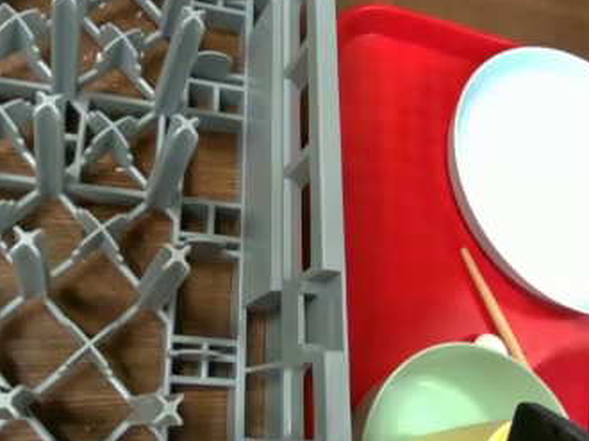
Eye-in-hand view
- If the hand sits mid-frame, which side of it, right or left, has less room to spare because of the red tray at (411, 56)?
- right
- For someone facing the lens head-on, which arm, right or left, could reach the red tray at (411, 56) without crossing their body?
- left
